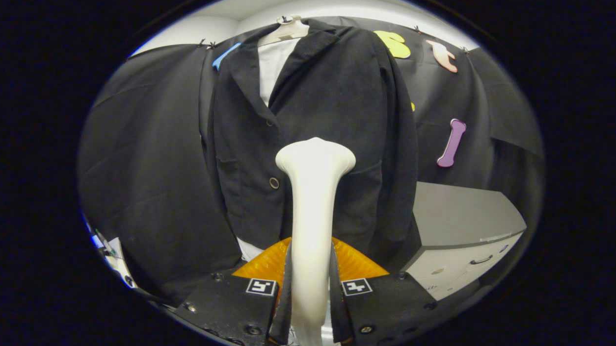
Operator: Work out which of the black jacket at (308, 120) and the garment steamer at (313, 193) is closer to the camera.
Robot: The garment steamer
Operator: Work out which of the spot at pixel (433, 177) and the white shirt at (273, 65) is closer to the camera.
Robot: The white shirt at (273, 65)
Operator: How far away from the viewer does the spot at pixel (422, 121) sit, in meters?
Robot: Roughly 0.523 meters
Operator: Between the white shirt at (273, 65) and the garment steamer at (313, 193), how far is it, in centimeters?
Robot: Roughly 29.8 centimeters
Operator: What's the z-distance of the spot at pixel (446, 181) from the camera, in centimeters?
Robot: Roughly 57.8 centimeters
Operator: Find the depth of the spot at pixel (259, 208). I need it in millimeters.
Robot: Roughly 312 millimeters
